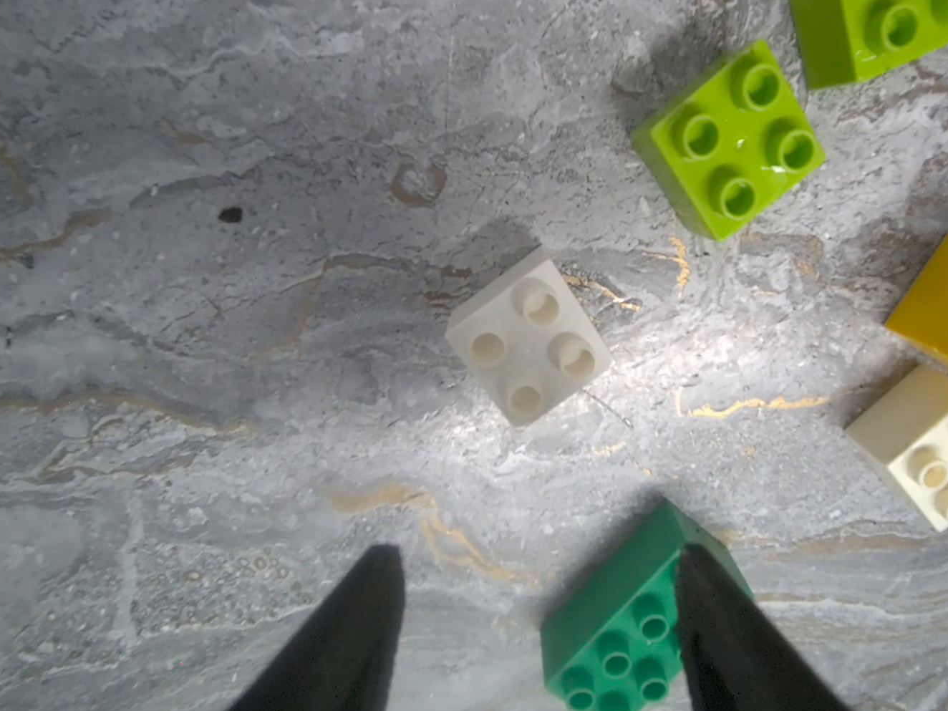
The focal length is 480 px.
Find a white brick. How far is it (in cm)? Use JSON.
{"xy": [529, 334], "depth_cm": 11.8}
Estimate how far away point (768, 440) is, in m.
0.157
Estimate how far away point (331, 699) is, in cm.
6.7
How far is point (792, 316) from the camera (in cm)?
14.6
